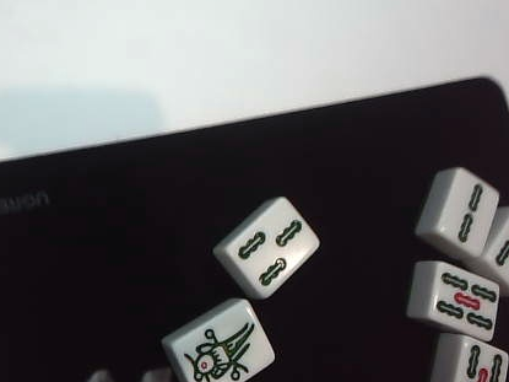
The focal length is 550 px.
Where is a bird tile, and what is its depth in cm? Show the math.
Pixel: (217, 353)
Opposite edges: (178, 376), (261, 327)
Apparent span = √((261 - 178)² + (376 - 327)²) = 96 px
Real span ≈ 4.5 cm
Depth = focal length · real span / apparent span = 550 · 4.5 / 96 = 25.8 cm
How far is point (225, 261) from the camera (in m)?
0.27
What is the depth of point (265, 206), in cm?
28.1
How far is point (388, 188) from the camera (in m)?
0.33
